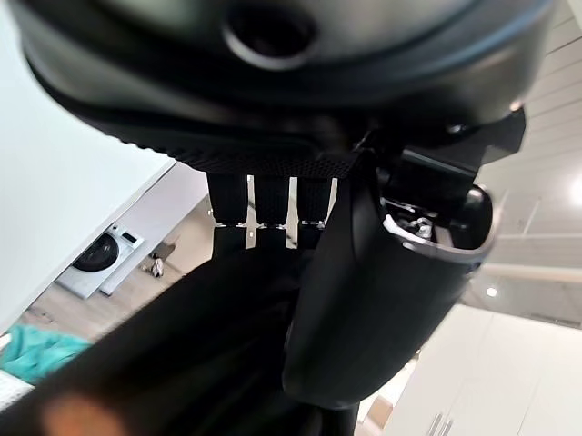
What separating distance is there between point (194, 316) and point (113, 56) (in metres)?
0.088

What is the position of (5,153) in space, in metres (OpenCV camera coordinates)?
(-0.638, -0.160, 0.579)

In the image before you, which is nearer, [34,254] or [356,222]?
[356,222]

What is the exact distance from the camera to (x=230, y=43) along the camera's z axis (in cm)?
4.9

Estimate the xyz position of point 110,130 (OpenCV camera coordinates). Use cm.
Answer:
(-4.5, -2.3, 6.4)

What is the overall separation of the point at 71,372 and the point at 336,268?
0.098 meters

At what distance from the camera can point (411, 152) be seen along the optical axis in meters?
0.062

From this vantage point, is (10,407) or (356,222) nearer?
(356,222)

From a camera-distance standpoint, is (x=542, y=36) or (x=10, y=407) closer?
(x=542, y=36)

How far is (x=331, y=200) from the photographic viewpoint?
0.140m

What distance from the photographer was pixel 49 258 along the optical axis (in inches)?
24.50

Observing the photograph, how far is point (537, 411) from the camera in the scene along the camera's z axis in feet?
4.167

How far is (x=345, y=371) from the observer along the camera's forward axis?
3.34 inches

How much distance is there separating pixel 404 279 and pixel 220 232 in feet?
0.364

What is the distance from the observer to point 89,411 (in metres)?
0.092

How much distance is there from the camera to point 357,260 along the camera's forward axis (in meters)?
0.067

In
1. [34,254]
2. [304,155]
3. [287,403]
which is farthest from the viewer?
[34,254]

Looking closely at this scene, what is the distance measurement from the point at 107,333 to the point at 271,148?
0.095 meters

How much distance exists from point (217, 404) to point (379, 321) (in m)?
0.070

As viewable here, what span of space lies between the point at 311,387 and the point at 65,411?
83mm

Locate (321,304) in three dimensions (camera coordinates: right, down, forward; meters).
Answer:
(0.005, 0.022, 0.079)

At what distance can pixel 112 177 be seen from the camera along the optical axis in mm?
670

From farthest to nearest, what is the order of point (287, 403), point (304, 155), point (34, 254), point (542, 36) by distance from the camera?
point (34, 254)
point (287, 403)
point (304, 155)
point (542, 36)
